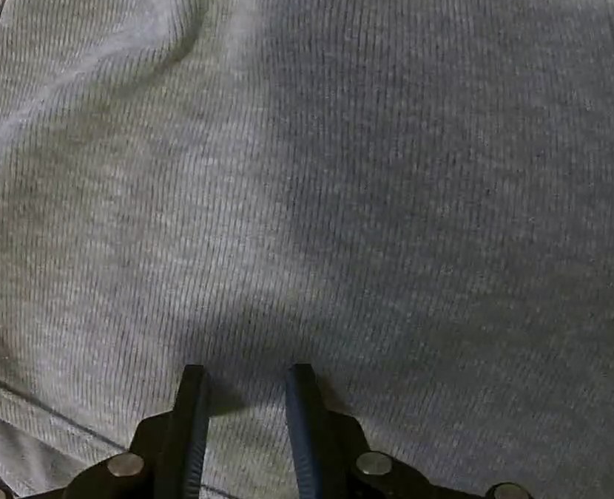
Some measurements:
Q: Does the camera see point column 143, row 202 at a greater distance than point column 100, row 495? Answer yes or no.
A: yes
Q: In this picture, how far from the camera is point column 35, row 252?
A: Its depth is about 10.8cm.
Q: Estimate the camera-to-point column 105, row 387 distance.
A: It's about 10.7cm away.
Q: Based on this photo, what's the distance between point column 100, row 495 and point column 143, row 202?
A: Looks like 7.0cm.
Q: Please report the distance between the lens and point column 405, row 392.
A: That's 11.0cm.
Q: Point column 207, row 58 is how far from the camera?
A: Estimated at 10.8cm.
